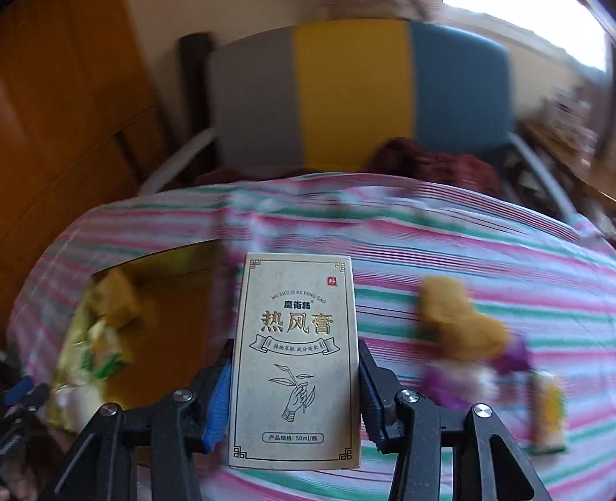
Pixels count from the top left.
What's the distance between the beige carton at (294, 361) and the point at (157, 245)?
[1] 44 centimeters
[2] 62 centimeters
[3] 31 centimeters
[1]
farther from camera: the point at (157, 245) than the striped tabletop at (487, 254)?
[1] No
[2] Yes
[2]
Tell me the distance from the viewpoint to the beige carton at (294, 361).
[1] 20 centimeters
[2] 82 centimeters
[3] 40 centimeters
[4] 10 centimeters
[4]
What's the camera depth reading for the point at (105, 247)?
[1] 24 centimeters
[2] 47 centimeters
[2]
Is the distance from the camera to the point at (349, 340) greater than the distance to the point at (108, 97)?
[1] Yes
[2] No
[2]
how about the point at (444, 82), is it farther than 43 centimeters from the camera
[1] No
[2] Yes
[2]
